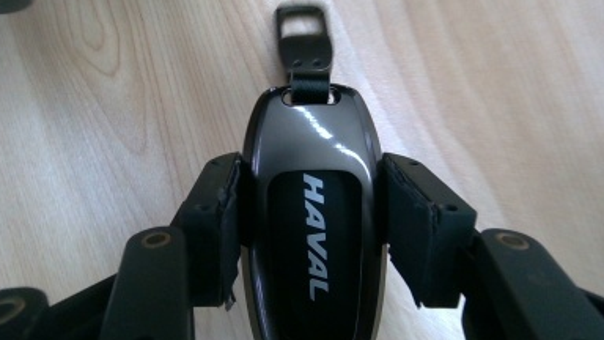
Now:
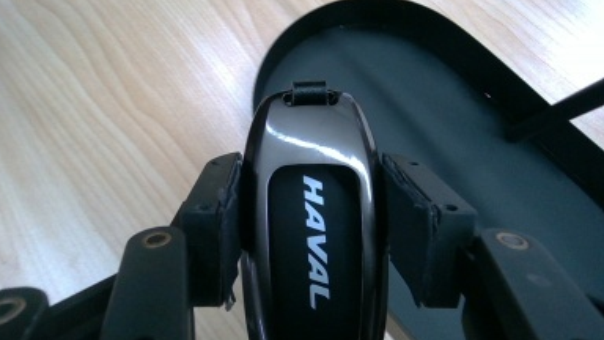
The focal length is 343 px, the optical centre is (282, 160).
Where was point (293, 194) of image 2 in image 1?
moved
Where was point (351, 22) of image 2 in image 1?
out of view
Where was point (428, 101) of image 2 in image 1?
out of view
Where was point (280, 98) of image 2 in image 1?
on the gripper
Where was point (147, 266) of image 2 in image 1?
on the gripper
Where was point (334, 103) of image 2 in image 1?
on the gripper
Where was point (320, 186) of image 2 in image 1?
moved
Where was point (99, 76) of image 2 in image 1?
[389, 44]
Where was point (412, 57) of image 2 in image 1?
out of view
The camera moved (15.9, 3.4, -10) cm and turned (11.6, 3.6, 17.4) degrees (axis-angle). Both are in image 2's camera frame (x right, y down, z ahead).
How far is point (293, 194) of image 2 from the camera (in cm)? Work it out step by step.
In image 1: it moved, so can't triangulate
Depth by eye ≈ 8.7 cm
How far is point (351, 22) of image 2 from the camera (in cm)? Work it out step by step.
In image 1: out of view, so can't triangulate
Depth by eye ≈ 25.3 cm
